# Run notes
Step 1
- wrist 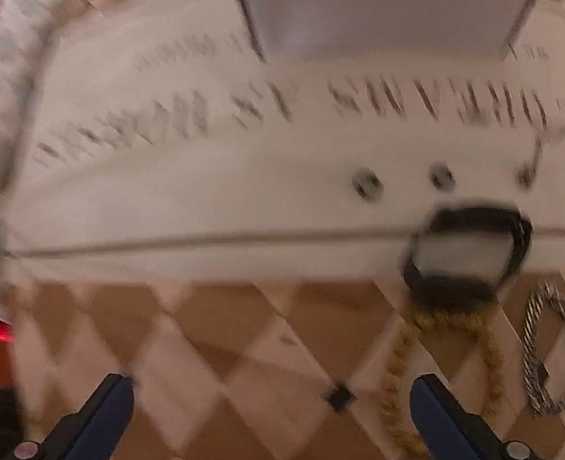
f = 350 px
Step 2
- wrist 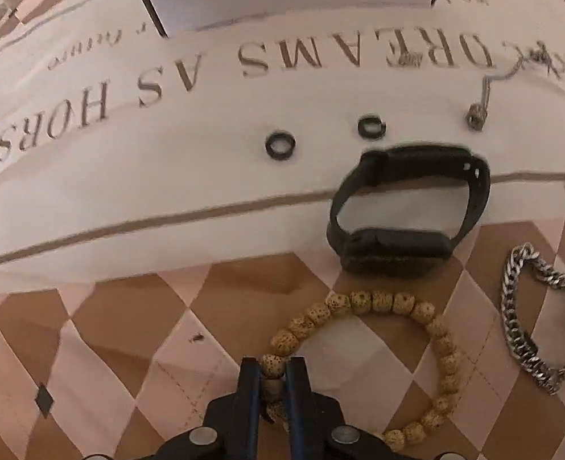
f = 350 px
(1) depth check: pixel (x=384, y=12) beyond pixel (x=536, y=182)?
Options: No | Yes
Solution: Yes
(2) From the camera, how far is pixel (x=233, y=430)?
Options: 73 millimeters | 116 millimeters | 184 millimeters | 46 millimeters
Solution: 73 millimeters
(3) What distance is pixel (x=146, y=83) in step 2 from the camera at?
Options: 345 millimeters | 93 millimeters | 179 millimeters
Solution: 179 millimeters
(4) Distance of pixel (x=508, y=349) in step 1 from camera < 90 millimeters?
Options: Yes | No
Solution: No
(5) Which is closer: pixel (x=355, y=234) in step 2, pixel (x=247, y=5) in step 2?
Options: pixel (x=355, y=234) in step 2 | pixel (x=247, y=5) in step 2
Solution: pixel (x=355, y=234) in step 2
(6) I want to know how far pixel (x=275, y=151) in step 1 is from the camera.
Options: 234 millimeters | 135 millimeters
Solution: 234 millimeters
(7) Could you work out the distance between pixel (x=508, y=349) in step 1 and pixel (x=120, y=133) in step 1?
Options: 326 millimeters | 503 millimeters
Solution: 326 millimeters
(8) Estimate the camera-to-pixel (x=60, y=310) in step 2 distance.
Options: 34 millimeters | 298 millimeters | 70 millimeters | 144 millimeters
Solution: 144 millimeters
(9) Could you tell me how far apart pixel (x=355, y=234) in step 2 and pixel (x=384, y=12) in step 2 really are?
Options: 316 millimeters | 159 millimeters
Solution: 159 millimeters
